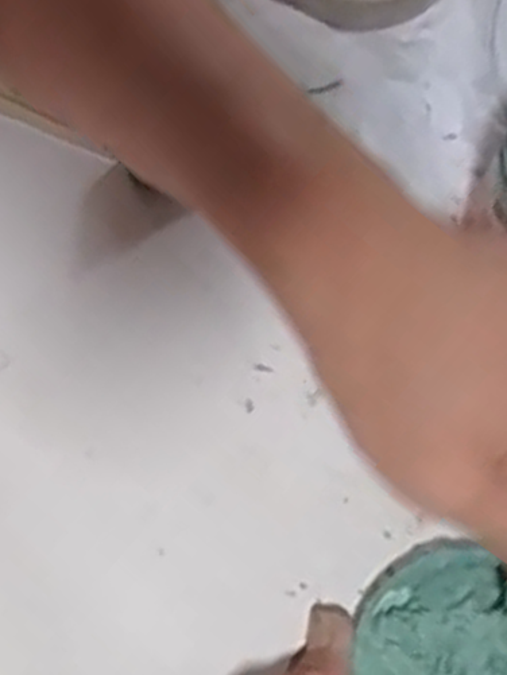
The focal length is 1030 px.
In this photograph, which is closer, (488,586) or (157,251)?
(488,586)

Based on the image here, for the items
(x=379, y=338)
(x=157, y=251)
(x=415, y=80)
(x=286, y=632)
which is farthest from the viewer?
(x=415, y=80)

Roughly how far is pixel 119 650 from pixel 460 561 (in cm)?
11.4

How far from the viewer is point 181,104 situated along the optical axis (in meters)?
0.274

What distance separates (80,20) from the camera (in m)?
0.280

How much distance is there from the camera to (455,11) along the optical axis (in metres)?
0.469

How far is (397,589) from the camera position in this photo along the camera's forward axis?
0.343 meters

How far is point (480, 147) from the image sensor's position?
1.411ft

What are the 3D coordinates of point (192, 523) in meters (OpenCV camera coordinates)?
(-0.021, 0.062, 0.347)

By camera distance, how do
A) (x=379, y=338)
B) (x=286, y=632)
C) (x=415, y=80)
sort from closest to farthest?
(x=379, y=338)
(x=286, y=632)
(x=415, y=80)

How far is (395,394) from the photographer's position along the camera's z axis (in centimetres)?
26.3

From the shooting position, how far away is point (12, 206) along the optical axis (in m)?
0.383

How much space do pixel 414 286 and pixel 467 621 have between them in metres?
0.130

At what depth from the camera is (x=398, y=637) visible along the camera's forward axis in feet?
1.108

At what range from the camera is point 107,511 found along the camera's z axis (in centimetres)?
34.6

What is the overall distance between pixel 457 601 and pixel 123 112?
0.188m

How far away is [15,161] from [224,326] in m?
0.105

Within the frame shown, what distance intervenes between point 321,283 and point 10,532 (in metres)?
0.147

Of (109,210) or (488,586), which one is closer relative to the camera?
(488,586)

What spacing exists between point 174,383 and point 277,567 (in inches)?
2.84

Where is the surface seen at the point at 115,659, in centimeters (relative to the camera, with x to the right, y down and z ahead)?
(-4.4, 10.2, 33.1)

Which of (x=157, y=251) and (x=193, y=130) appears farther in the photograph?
(x=157, y=251)

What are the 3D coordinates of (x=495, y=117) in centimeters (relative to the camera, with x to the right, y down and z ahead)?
(10.1, -9.3, 43.6)
